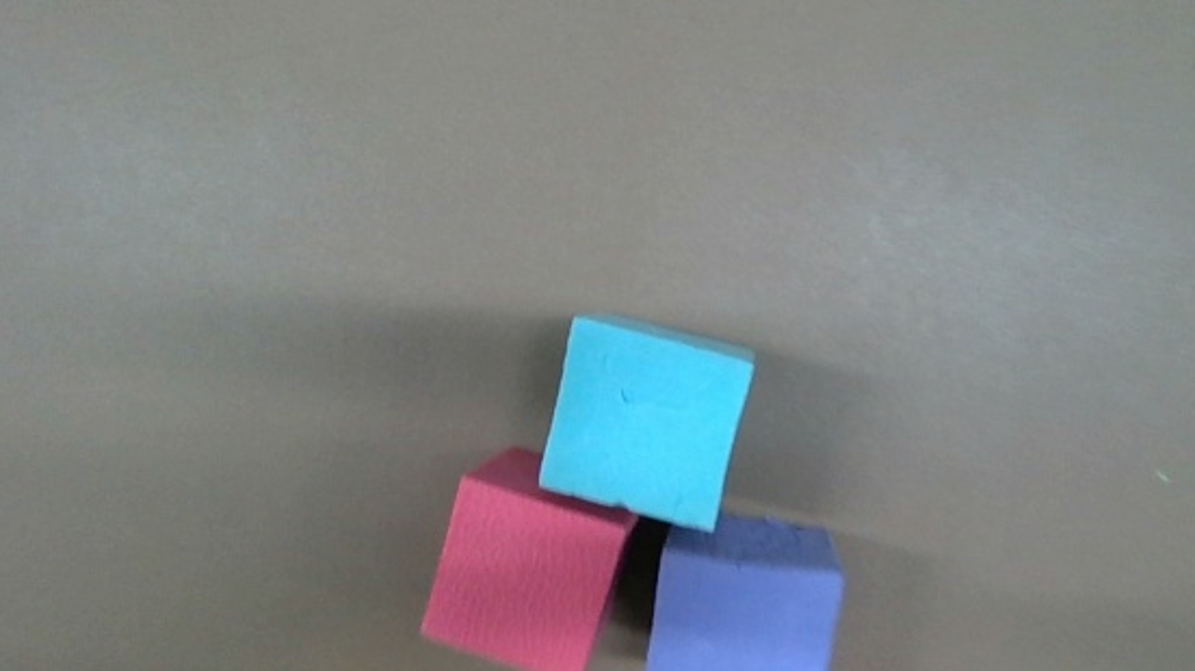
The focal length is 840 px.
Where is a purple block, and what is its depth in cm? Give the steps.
Position in the image: (747, 600)
Edges: (658, 607), (833, 636)
Size in the image = √((833 − 658)² + (636 − 607)²) = 177 px
Real size ≈ 6.0 cm
Distance from the camera = focal length × real size ÷ size in the image = 840 × 6.0 ÷ 177 = 28.5 cm
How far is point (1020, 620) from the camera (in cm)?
32.9
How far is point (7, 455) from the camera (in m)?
0.36
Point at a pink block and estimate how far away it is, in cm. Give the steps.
Position in the image: (531, 557)
Edges: (495, 660), (551, 494)
Size in the image = √((551 − 495)² + (660 − 494)²) = 175 px
Real size ≈ 6.2 cm
Distance from the camera = focal length × real size ÷ size in the image = 840 × 6.2 ÷ 175 = 29.8 cm
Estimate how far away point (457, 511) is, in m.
0.28
